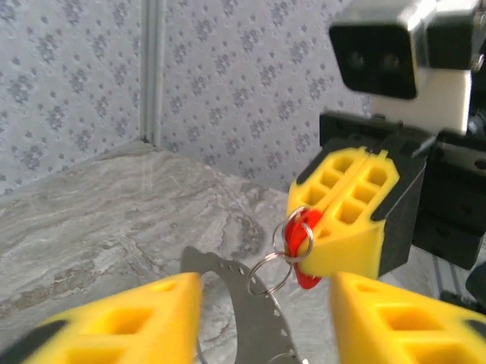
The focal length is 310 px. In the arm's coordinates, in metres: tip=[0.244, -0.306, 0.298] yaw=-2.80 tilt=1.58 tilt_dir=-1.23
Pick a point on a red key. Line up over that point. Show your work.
Red key: at (296, 234)
Where the gripper would land: below the picture
Gap right in the picture ≈ 0.014 m
Gap up in the picture ≈ 0.041 m
Picture right, in the arm's axes = (cos(yaw), sin(yaw)) = (cos(-2.80), sin(-2.80)) = (-0.942, -0.335)
Picture up, in the arm's axes = (-sin(yaw), cos(yaw)) = (0.335, -0.942)
Move = gap right × picture right + gap up × picture up = 0.014 × (-0.942, -0.335) + 0.041 × (0.335, -0.942) = (0.001, -0.043) m
Target = tip + move = (0.244, -0.306) + (0.001, -0.043) = (0.245, -0.349) m
Distance to move = √(0.001² + (-0.043)²) = 0.043 m
Already lined up (within 0.02 m)? 0.043 ≥ 0.02, so no
